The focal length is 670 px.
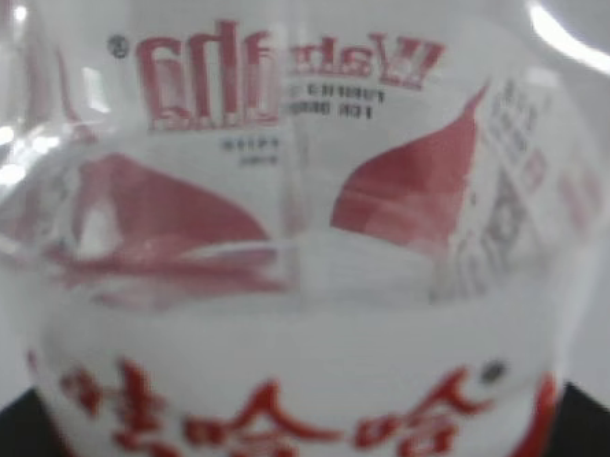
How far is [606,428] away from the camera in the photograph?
0.254 feet

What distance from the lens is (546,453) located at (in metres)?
0.072

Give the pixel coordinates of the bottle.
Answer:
[288, 300]

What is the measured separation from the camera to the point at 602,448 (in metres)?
0.073

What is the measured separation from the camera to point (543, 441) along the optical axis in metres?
0.074
